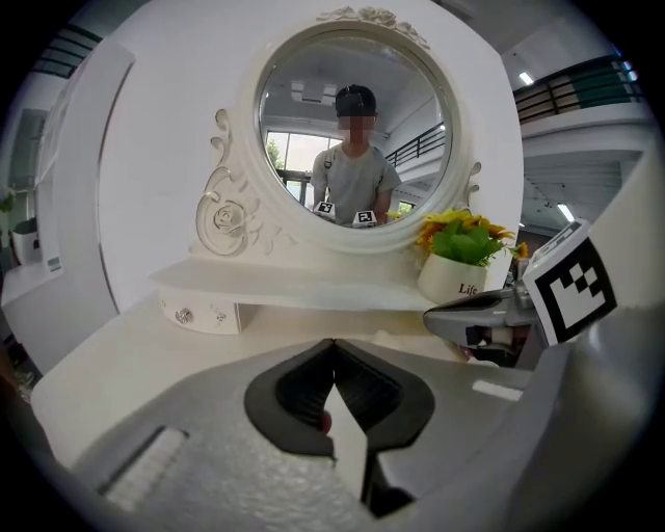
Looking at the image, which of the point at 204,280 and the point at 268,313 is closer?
the point at 204,280

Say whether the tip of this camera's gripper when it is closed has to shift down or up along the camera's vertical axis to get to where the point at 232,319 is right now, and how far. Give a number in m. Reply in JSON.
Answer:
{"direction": "down", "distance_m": 0.035}

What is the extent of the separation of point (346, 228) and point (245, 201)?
20.4 centimetres

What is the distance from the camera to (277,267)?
320 millimetres

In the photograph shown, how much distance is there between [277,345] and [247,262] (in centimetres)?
18.1

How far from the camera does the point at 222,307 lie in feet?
0.693

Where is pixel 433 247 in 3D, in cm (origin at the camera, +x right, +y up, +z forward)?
(19.2, 3.2, 26.1)

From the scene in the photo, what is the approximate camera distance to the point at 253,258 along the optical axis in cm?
31.0

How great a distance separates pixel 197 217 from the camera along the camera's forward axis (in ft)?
0.860

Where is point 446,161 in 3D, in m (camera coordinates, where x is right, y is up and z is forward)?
(0.278, 0.250, 0.287)

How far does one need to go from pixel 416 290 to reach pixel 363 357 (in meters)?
0.254

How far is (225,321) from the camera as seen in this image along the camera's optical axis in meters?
0.219

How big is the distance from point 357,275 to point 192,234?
373 mm

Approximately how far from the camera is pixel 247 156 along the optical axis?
0.235 metres

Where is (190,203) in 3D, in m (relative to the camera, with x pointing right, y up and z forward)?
(-0.296, 0.131, 0.253)

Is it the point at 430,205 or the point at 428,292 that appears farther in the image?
the point at 430,205

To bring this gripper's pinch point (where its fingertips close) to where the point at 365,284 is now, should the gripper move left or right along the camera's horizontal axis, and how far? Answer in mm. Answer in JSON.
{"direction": "right", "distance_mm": 58}

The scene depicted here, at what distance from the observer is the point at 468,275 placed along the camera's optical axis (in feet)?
0.687

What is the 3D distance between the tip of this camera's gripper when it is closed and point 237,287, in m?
0.187

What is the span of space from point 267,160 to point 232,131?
3.83 inches

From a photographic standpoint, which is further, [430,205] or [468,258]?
[430,205]

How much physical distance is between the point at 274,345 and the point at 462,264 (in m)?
0.334

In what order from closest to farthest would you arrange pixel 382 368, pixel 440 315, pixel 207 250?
pixel 382 368, pixel 440 315, pixel 207 250

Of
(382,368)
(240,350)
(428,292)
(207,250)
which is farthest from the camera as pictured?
(207,250)

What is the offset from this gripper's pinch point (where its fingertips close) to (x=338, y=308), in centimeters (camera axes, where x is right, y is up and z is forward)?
(0.3, -1.0, 11.4)

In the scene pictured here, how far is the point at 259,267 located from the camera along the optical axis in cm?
30.5

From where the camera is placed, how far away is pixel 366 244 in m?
0.305
